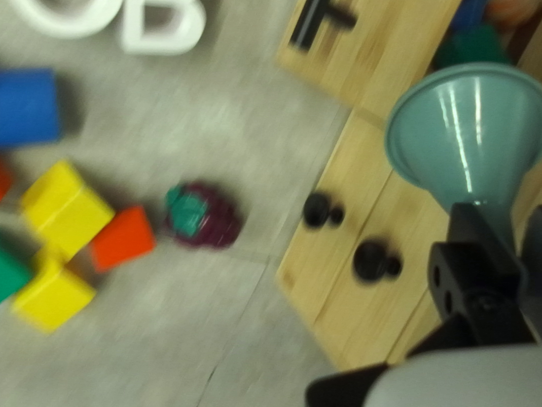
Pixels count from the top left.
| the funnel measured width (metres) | 0.047 |
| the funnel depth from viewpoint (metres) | 0.163 |
